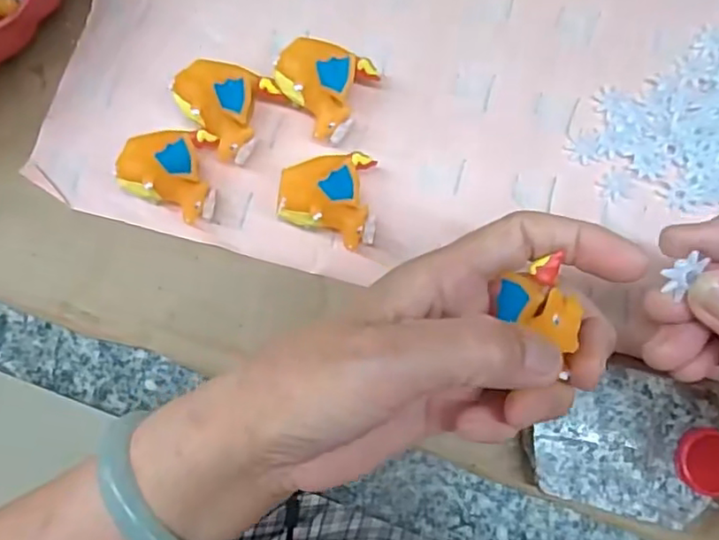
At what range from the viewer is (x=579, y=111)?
294 millimetres

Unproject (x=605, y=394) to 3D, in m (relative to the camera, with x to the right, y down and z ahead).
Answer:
(0.104, 0.053, 0.258)

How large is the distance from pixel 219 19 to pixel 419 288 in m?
0.198

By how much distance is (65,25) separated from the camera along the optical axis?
30.9 centimetres

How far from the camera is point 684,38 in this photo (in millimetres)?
298

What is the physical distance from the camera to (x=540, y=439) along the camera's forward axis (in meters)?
0.256

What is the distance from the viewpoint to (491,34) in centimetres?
30.2

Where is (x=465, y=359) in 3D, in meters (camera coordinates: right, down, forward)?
(0.029, 0.025, 0.168)

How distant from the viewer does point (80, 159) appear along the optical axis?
299 mm

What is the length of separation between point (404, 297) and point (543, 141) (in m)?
0.140

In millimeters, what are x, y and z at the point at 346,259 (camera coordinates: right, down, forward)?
(-6, -5, 284)

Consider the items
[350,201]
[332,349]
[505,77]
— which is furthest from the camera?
[505,77]

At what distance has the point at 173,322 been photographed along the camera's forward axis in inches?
11.29

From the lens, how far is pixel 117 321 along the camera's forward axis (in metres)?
0.287

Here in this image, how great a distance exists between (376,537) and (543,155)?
0.693 feet

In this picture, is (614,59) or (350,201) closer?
(350,201)

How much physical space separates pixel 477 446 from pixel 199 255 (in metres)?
0.157

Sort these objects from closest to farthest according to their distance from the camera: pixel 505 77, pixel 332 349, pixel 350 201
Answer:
1. pixel 332 349
2. pixel 350 201
3. pixel 505 77

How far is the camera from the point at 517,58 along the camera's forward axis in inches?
11.78

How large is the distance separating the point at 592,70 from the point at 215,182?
0.190 metres

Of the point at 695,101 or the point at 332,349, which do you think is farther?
the point at 695,101

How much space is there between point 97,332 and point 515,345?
20.5 cm

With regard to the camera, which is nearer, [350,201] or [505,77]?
[350,201]
